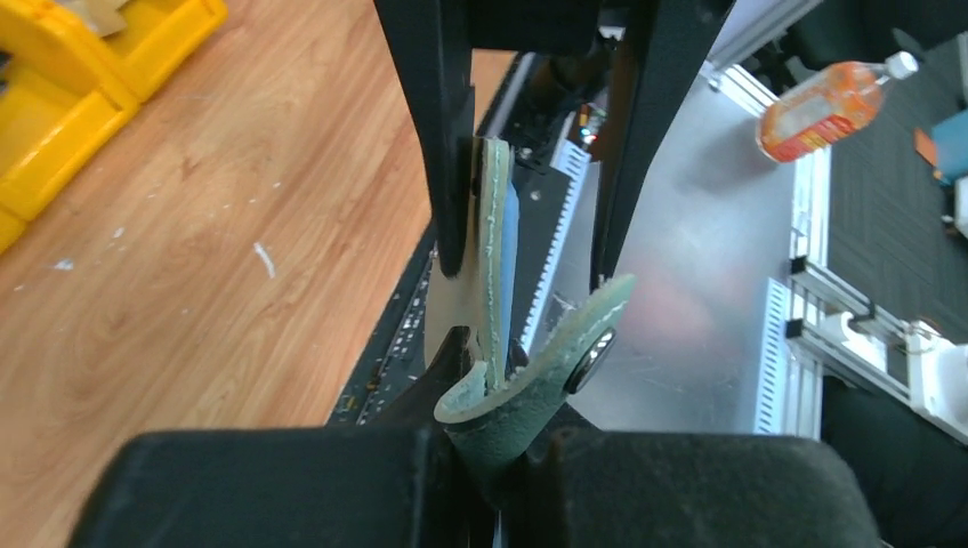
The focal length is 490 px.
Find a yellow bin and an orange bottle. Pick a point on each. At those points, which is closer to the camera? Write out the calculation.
Yellow bin: pixel (69, 103), depth ≈ 38.3 cm
Orange bottle: pixel (828, 107), depth ≈ 69.8 cm
Depths: 38.3 < 69.8
Answer: yellow bin
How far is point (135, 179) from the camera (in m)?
0.393
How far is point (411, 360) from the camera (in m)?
0.455
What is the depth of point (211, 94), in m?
0.438
